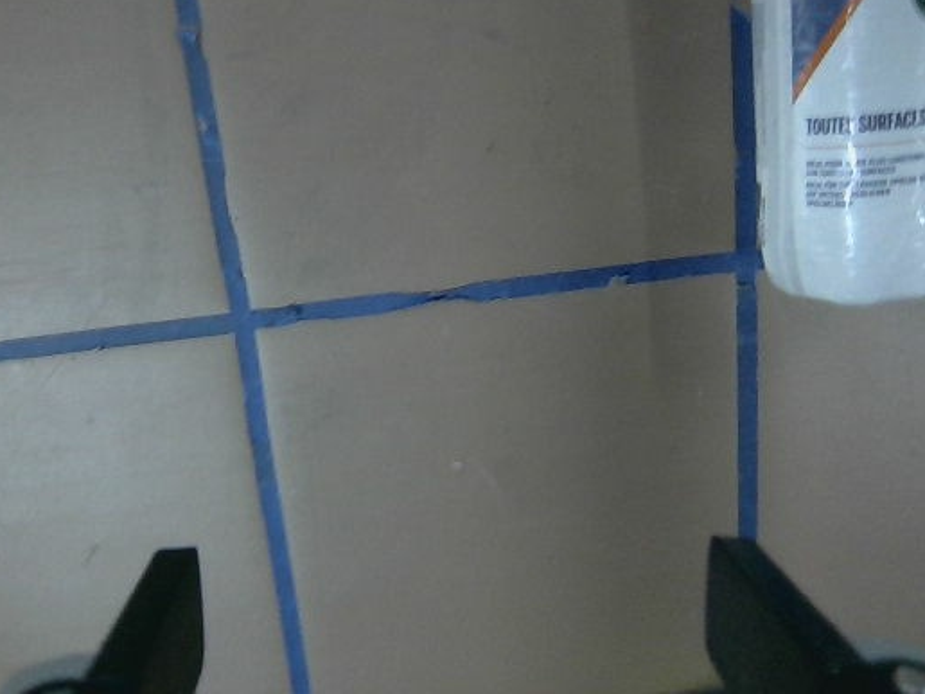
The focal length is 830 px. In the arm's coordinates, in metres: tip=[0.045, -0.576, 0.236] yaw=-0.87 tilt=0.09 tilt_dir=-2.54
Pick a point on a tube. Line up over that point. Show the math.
Tube: pixel (863, 83)
Going straight down, the gripper lands at: (417, 298)
Gap right in the image ≈ 0.164 m
Gap up in the image ≈ 0.094 m
Image right, in the arm's axes = (cos(yaw), sin(yaw)) = (cos(-0.87), sin(-0.87)) = (0.645, -0.764)
Image up, in the arm's axes = (-sin(yaw), cos(yaw)) = (0.764, 0.645)
Move = gap right · image right + gap up · image up = 0.164 · (0.645, -0.764) + 0.094 · (0.764, 0.645) = (0.178, -0.065) m
Target = tip + move = (0.045, -0.576) + (0.178, -0.065) = (0.223, -0.641) m
Length of the move = √(0.178² + (-0.065)²) = 0.189 m
Lined up before moving (within 0.02 m)? 0.189 ≥ 0.02, so no
